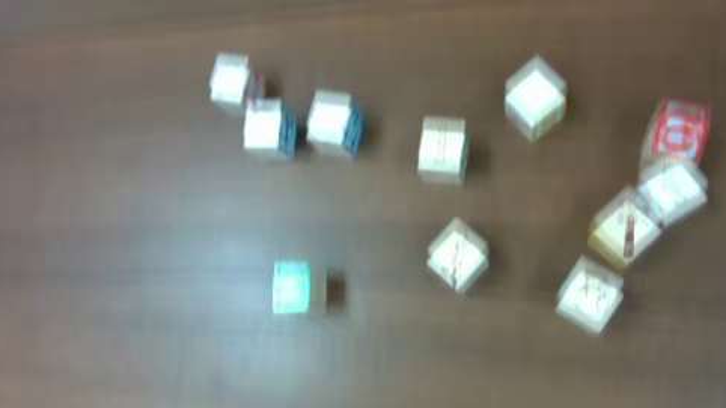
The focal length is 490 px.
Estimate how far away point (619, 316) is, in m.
0.331
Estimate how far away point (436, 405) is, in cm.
35.1
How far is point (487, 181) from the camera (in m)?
0.367
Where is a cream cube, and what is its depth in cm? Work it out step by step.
Pixel: (535, 92)
Edge pixels: (512, 76), (558, 121)
Size in pixels = sqrt((558 - 512)^2 + (121 - 76)^2) = 64 px
Real size ≈ 4.6 cm
Distance from the camera = focal length * real size / size in pixels = 490 * 4.6 / 64 = 35.2 cm
